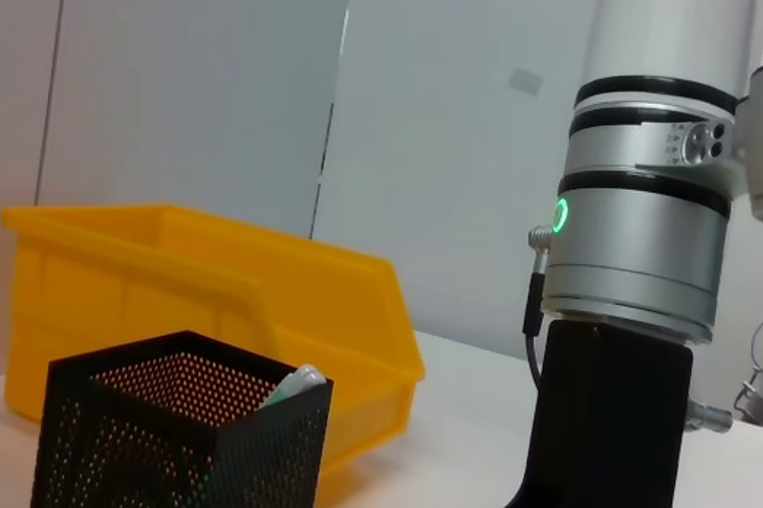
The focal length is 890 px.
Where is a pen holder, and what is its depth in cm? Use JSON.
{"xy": [178, 447], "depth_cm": 27.5}
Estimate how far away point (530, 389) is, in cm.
75.6
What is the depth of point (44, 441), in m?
0.301
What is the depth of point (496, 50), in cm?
88.6
